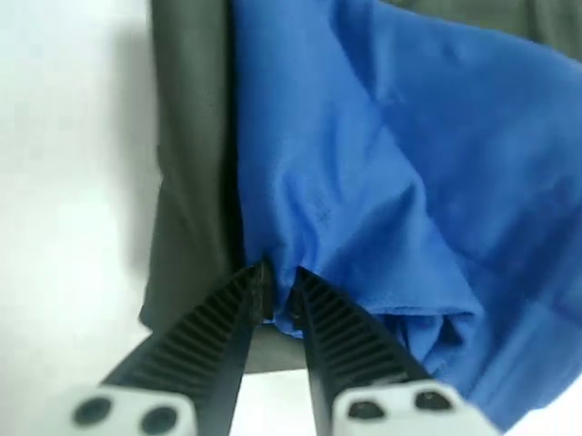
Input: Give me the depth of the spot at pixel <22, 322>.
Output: Around 7.0 inches.
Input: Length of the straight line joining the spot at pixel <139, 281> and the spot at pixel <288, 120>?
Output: The distance is about 4.0 inches.
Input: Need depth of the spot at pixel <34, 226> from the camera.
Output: It's about 6.8 inches away.
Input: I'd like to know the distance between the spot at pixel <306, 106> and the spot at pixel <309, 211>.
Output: Straight line: 1.4 inches.
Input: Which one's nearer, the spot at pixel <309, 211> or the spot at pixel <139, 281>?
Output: The spot at pixel <309, 211>, by the look of it.
